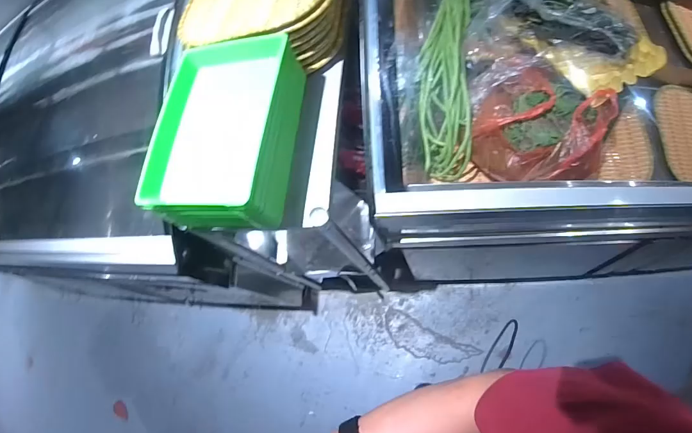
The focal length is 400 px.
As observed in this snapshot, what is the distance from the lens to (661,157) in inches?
27.07

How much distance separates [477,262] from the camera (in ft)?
4.45

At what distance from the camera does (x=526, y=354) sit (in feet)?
4.12

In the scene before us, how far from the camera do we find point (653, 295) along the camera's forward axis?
1.12 m

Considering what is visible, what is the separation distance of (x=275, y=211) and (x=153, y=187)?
19.7 cm

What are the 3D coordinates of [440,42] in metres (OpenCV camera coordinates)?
(0.183, -0.353, 0.726)

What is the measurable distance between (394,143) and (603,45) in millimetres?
469

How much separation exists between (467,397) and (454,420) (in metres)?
0.03

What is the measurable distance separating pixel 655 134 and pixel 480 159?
0.48 m

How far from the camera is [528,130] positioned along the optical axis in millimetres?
631

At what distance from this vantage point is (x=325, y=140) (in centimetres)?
66.2

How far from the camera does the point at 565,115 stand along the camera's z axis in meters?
0.61

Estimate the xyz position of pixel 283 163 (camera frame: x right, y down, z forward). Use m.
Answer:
(-0.098, -0.081, 0.604)

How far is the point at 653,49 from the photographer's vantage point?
0.60m

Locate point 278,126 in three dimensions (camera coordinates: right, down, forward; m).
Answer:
(-0.103, -0.133, 0.573)

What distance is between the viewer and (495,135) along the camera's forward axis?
648mm
